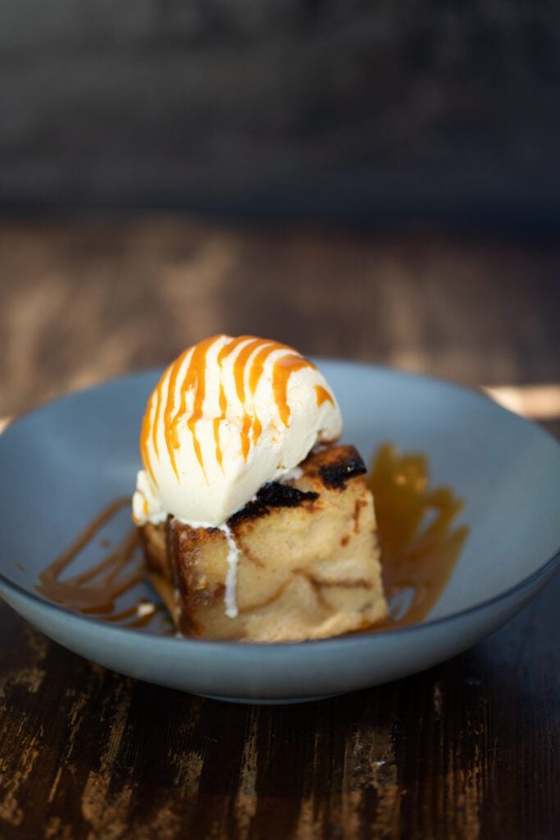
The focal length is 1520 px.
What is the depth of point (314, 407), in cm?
52.5
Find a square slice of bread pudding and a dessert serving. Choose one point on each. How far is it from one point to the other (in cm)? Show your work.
Square slice of bread pudding: at (277, 559), depth ≈ 51.7 cm
Dessert serving: at (256, 499), depth ≈ 51.7 cm
Difference in the image plane ≈ 2.2 cm
Depth difference = 51.7 - 51.7 = 0.0 cm
Straight-line distance = √(difference in the image plane² + depth difference²) = √(2.2² + 0.0²) = 2.2 cm
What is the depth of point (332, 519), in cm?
52.0
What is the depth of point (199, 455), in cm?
50.9
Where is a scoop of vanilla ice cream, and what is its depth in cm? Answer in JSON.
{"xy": [229, 427], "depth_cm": 50.9}
